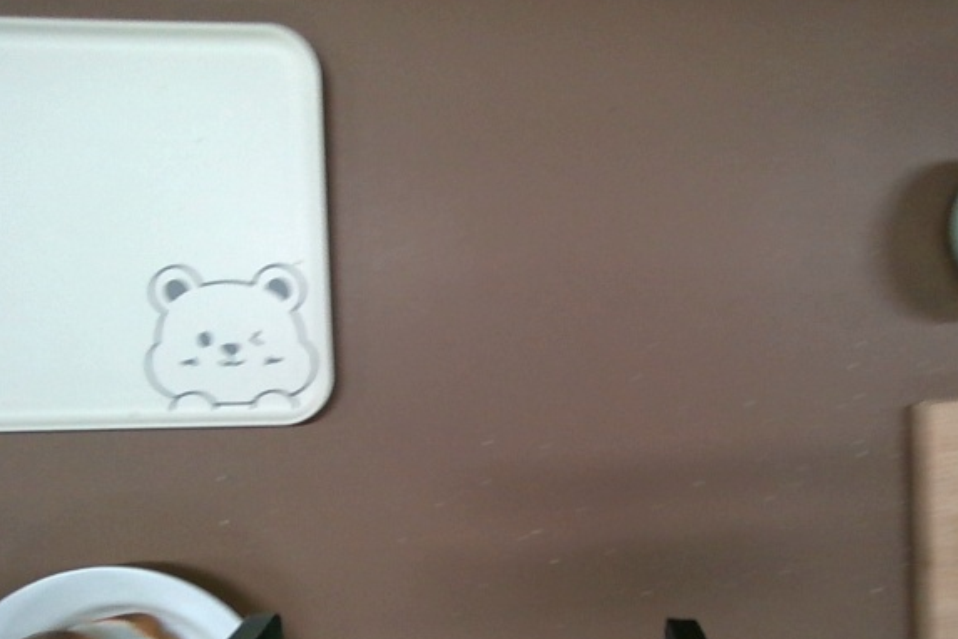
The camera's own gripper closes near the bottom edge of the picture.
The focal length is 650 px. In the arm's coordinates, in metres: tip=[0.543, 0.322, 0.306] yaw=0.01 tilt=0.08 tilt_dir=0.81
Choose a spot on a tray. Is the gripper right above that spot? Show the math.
Tray: at (156, 261)
Spot straight below the gripper: (480, 455)
Gap right in the image: about -0.223 m
Gap up in the image: about 0.140 m
Image right, in the arm's axes = (cos(yaw), sin(yaw)) = (cos(0.01), sin(0.01)) = (1.000, 0.010)
Image up, in the arm's axes = (-sin(yaw), cos(yaw)) = (-0.010, 1.000)
Move = gap right * image right + gap up * image up = -0.223 * (1.000, 0.010) + 0.140 * (-0.010, 1.000) = (-0.224, 0.138) m
Goal = tip + move = (0.543, 0.322) + (-0.224, 0.138) = (0.319, 0.460) m
Distance to move = sqrt((-0.224)^2 + 0.138^2) = 0.263 m
Lined up (within 0.02 m)? 0.263 >= 0.02, so no
